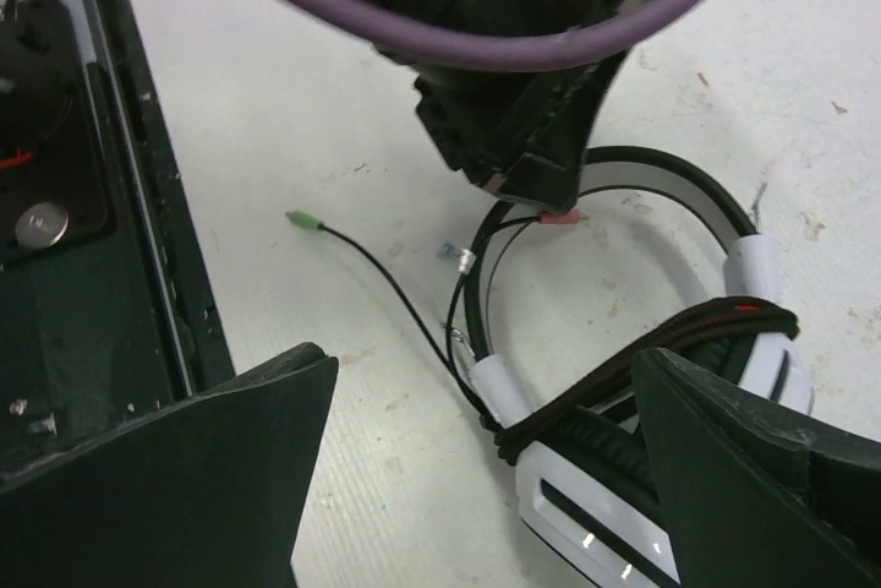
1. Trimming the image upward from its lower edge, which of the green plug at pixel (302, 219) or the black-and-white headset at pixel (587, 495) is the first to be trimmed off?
the black-and-white headset
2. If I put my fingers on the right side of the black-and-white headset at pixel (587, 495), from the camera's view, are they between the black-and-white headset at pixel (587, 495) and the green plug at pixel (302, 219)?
no
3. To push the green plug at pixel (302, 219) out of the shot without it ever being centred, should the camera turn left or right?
right
